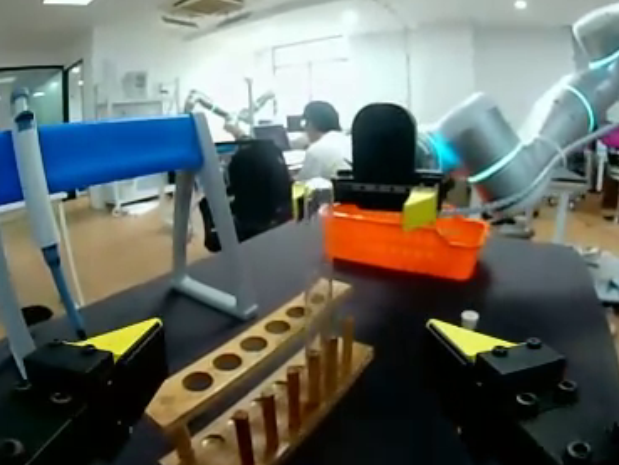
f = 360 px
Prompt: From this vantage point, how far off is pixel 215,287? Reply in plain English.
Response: Roughly 54.9 centimeters.

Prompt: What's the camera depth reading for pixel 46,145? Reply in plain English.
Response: Roughly 26.0 centimeters from the viewpoint.

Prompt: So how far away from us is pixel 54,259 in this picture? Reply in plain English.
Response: The depth is 24.7 centimeters.

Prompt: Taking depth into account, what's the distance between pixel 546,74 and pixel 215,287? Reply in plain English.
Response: Estimated: 531.3 centimeters.

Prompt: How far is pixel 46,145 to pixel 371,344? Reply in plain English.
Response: About 41.0 centimeters apart.

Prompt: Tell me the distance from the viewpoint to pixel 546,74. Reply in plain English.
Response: 385.3 centimeters from the camera.

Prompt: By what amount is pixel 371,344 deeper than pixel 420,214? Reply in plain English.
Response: 14.7 centimeters more distance.

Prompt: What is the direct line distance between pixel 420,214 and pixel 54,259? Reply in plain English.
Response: Somewhere around 30.1 centimeters.

